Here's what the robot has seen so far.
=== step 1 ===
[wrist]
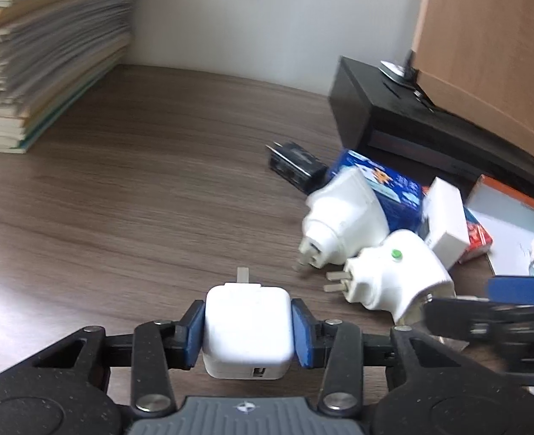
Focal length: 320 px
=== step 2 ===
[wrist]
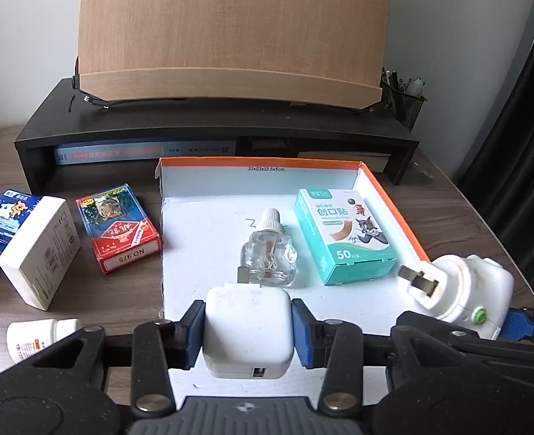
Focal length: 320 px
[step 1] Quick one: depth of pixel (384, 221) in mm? 222 millimetres
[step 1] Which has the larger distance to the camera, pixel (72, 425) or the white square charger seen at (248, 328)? The white square charger seen at (248, 328)
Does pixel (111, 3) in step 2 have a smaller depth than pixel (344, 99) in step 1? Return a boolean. True
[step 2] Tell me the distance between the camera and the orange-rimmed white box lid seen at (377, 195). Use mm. 329 millimetres
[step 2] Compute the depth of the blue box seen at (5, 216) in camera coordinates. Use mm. 226 millimetres
